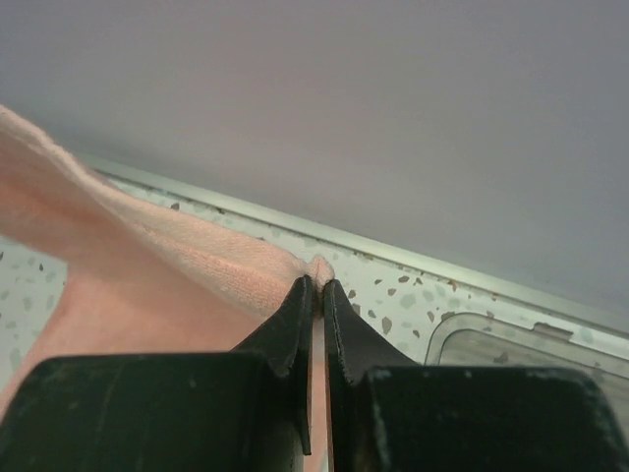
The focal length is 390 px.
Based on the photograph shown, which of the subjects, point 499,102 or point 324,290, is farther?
point 499,102

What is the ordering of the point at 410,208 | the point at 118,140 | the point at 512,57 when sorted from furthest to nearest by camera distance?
the point at 118,140 > the point at 410,208 > the point at 512,57

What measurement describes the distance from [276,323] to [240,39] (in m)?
0.282

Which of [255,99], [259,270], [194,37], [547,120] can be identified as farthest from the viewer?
[255,99]

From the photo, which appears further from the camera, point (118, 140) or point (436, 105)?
point (118, 140)

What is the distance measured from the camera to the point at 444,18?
0.786ft

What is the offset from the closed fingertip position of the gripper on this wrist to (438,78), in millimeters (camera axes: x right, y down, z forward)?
(86, -137, 129)

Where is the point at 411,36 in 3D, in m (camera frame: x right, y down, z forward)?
(0.060, -0.138, 0.258)

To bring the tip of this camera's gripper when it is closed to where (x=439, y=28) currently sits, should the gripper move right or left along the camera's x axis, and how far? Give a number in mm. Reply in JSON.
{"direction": "right", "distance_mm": 77}

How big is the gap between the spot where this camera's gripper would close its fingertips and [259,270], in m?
0.032

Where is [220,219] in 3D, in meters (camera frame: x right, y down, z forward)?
(-0.135, -0.030, 0.515)

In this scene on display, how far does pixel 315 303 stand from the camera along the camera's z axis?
0.132m

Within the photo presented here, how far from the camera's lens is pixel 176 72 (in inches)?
14.35

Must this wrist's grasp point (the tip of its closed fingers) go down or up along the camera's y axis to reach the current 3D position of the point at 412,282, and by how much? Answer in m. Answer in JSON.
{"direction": "down", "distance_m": 0.033}

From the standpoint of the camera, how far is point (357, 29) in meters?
0.266

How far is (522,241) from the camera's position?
1.374 ft

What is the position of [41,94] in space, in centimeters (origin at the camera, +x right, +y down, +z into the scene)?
(-35.5, -18.6, 48.3)

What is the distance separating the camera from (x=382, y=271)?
48.6 centimetres

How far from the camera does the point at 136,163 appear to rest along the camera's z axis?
1.782 ft

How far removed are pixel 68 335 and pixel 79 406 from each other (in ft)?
1.646

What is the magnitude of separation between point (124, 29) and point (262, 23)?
14.2cm

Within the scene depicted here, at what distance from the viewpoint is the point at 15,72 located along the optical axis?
45.6 cm

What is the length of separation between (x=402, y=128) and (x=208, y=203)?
0.297 metres

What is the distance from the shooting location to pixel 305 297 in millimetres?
120

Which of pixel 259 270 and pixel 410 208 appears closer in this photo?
pixel 259 270

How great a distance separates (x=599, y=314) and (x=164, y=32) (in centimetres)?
56.6

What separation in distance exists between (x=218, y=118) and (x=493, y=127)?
26.8 centimetres
